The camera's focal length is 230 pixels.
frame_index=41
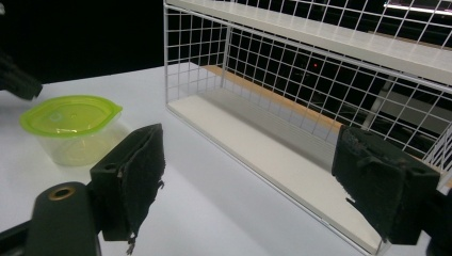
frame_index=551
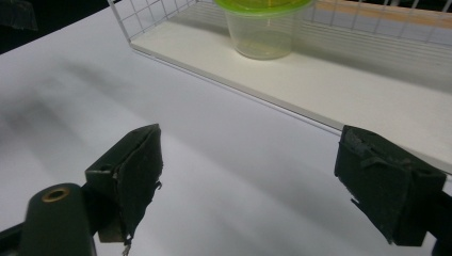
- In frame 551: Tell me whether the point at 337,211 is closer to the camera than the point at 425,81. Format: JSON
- {"answer": true}
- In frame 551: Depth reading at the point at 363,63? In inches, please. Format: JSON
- {"answer_in": 9.5}
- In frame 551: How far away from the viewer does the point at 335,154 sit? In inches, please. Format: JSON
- {"answer_in": 7.5}
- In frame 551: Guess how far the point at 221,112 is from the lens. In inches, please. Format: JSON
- {"answer_in": 9.5}
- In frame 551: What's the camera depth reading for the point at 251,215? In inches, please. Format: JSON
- {"answer_in": 6.6}
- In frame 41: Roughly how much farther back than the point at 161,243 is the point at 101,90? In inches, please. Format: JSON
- {"answer_in": 10.2}
